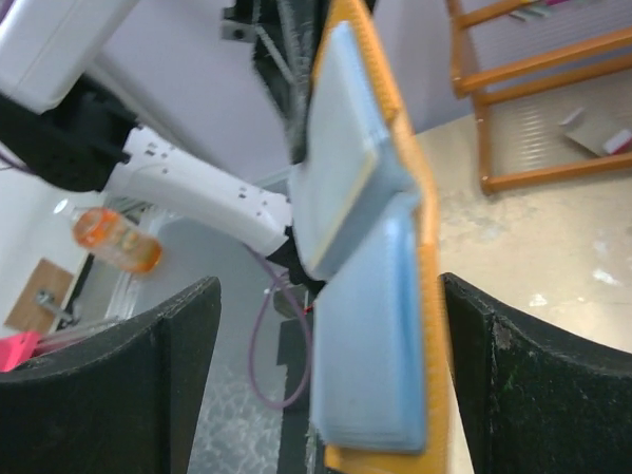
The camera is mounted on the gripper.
[request] how much deeper in the frame is the spot at (10, 290) than the spot at (135, 459)
Measure in millimetres. Just the number.
[reply] 2345
[request] The spot at (362, 452) — depth? Measure in millimetres. Just the number.
[reply] 134
[request] What's the range from the camera to the spot at (559, 366)? Measure in millimetres. Just the number.
[reply] 67
[request] the depth at the spot at (349, 166)? Measure in millimetres. Just the number.
[reply] 135
